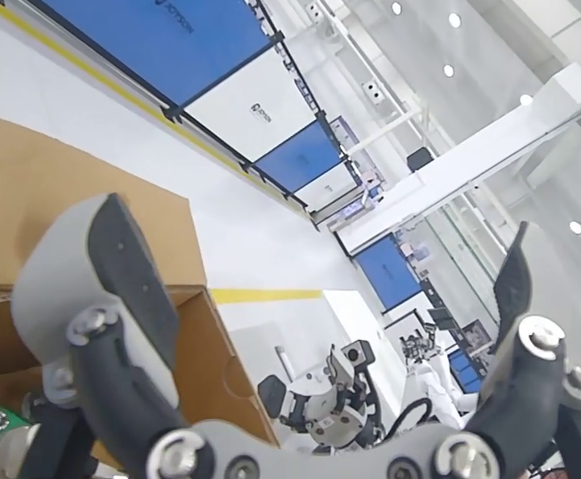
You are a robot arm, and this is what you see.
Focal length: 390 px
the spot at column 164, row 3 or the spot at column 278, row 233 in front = The spot at column 164, row 3.
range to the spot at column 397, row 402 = 5.6 ft.
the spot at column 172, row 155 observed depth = 9.2 ft.
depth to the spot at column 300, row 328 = 10.7 ft.
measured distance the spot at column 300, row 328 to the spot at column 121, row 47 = 7.9 ft.
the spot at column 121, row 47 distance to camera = 7.8 ft.
